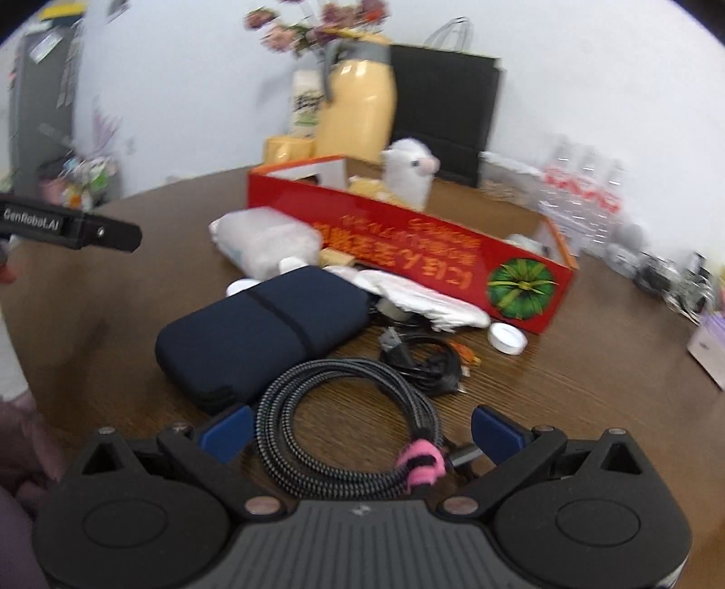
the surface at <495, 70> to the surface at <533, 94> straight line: 5.5 inches
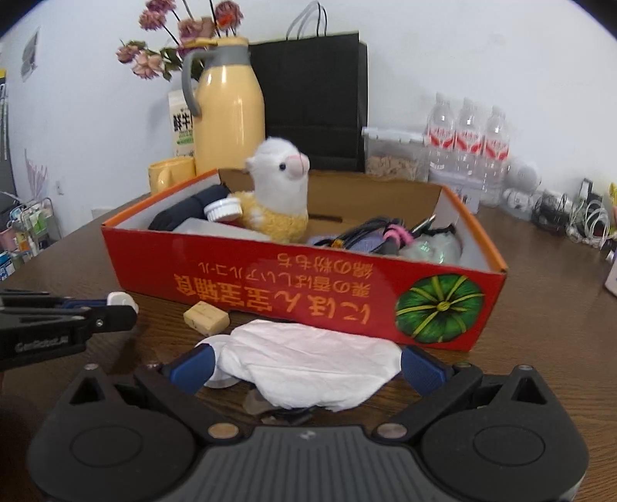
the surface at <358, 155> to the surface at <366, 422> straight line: 19.5 inches
